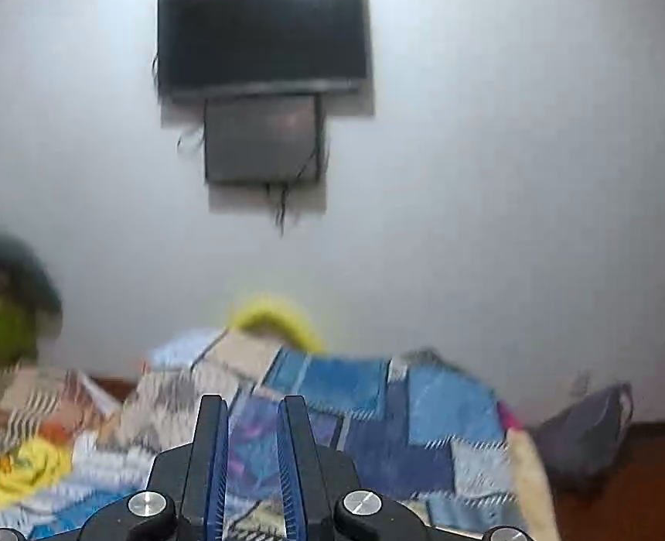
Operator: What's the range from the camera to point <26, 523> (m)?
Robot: Around 0.45 m
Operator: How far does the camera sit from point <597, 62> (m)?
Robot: Around 1.46 m
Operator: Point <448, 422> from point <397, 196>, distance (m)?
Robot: Around 0.92 m
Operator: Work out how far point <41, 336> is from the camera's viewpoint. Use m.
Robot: Around 1.83 m
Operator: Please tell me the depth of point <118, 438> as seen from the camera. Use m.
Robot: Around 0.77 m
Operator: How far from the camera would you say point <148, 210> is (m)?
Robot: Around 1.69 m
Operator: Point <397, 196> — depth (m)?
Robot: Around 1.62 m
